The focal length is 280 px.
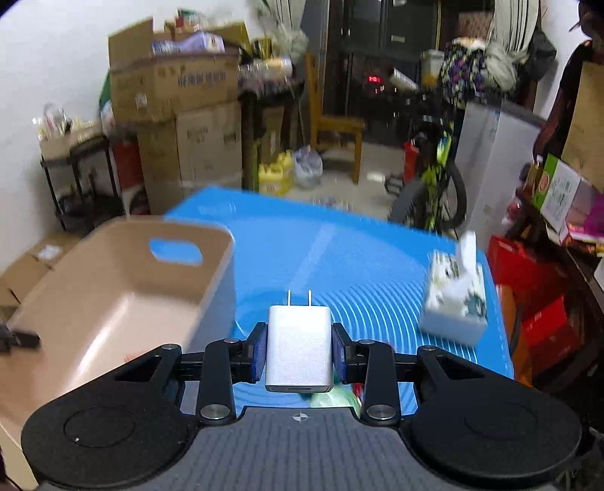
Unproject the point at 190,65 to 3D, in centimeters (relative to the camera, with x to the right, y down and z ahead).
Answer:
(-37.9, -69.3, 74.4)

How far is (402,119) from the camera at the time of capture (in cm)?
265.9

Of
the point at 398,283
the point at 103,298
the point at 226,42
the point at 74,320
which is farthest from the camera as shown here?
the point at 226,42

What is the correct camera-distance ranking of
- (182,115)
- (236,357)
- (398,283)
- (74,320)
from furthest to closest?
1. (182,115)
2. (398,283)
3. (74,320)
4. (236,357)

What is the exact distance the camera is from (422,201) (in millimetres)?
756

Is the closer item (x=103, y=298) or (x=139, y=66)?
(x=103, y=298)

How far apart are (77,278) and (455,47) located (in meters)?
2.31

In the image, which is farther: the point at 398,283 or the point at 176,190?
the point at 176,190

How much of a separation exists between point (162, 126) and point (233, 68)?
15.86 inches

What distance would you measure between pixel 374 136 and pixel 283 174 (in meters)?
1.88

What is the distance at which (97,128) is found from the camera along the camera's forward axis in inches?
30.19

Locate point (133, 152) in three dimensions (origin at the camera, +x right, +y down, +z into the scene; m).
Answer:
(-0.688, -0.467, 0.949)

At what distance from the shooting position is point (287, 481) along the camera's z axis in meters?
0.04

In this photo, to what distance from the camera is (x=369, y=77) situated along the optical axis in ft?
8.05

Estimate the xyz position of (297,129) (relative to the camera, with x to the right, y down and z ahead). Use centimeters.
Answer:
(-1.9, -97.8, 187.3)

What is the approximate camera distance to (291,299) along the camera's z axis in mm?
397

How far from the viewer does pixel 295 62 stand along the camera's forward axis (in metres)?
1.46

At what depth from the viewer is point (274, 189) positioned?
155.6 centimetres

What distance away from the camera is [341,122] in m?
1.76

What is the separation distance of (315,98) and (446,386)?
81.23 inches

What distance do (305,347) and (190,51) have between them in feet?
3.40

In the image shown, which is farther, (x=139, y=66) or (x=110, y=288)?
(x=139, y=66)

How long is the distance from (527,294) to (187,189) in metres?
1.32
